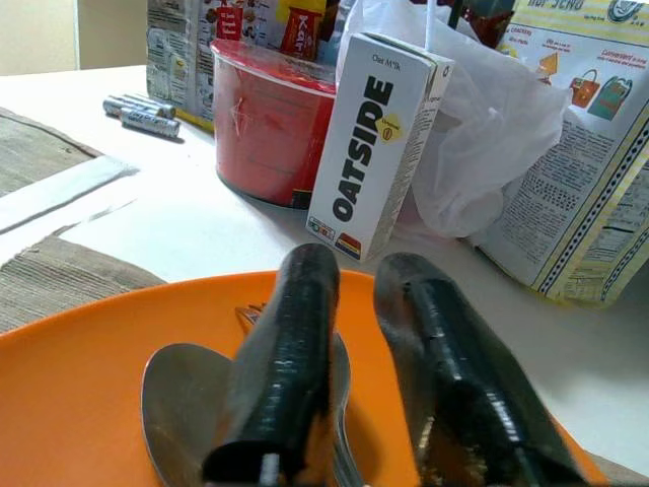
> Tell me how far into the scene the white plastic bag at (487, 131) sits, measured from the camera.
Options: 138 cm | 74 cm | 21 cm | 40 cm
21 cm
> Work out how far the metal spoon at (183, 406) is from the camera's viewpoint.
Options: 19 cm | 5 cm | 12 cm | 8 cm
12 cm
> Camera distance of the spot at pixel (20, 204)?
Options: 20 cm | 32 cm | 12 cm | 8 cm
20 cm
